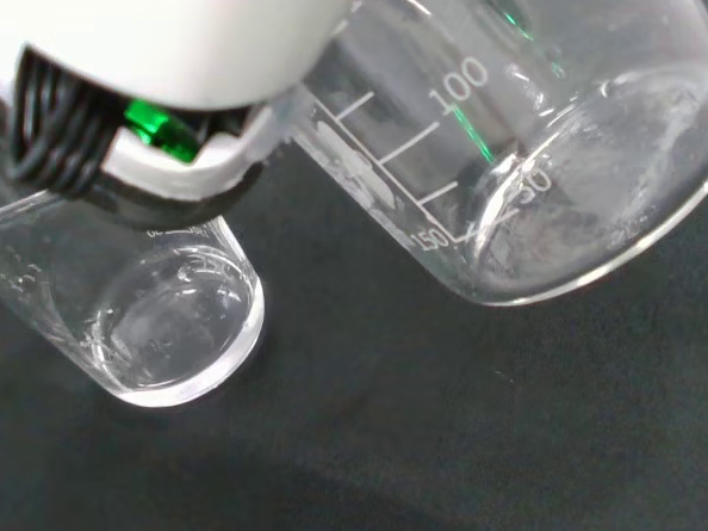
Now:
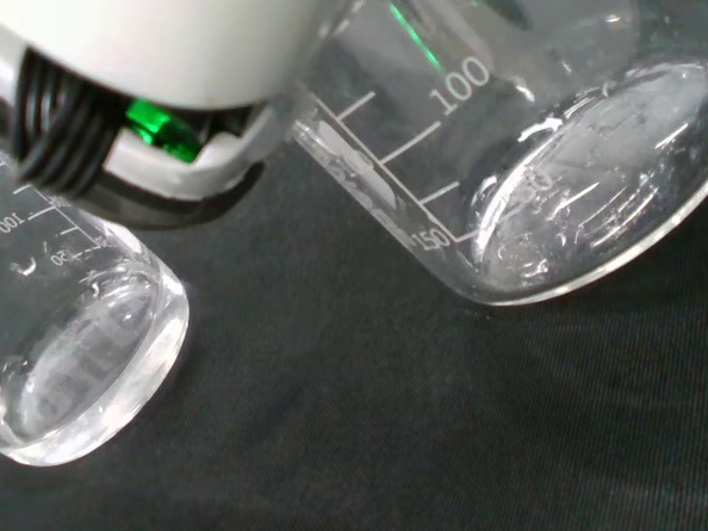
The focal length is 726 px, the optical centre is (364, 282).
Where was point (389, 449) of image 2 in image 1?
[440, 457]
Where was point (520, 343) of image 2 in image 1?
[535, 402]
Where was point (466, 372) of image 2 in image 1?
[497, 414]
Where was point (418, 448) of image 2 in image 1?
[462, 461]
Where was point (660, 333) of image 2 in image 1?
[627, 420]
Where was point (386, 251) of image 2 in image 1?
[435, 298]
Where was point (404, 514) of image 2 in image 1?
[452, 505]
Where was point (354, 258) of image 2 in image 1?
[408, 295]
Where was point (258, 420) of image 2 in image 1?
[334, 411]
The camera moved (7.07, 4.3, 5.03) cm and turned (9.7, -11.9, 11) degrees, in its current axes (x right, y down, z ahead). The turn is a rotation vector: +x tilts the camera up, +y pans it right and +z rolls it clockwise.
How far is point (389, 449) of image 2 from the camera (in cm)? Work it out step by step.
Match in image 1: (440, 457)
Lens distortion: small
Without the rotation = (440, 457) rotated by (-9.7, 11.9, -11) degrees = (656, 571)
Shift in x = 656 - 389 = 267 px
Pixels from centre = 656 - 364 = 292 px
Depth = (focal length · move right - pixels from centre · move ahead) / shift = (726 · 7.07 - 292 · 5.03) / 267 = (5132.82 - 1468.76) / 267 = 3664.06 / 267 = 13.7 cm
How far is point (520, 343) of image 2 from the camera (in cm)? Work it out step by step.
Match in image 1: (535, 402)
Lens distortion: small
Without the rotation = (535, 402) rotated by (-9.7, 11.9, -11) degrees = (751, 493)
Shift in x = 751 - 520 = 231 px
Pixels from centre = 751 - 364 = 387 px
Depth = (focal length · move right - pixels from centre · move ahead) / shift = (726 · 7.07 - 387 · 5.03) / 231 = (5132.82 - 1946.61) / 231 = 3186.21 / 231 = 13.8 cm
